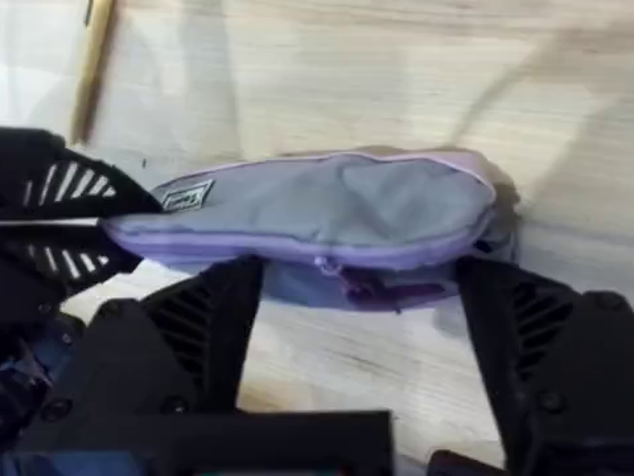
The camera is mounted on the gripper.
camera-to-spot at (188, 245) distance (mm): 230
measured depth of the spot at (352, 345) (mm): 313
depth of the spot at (598, 39) (mm): 210
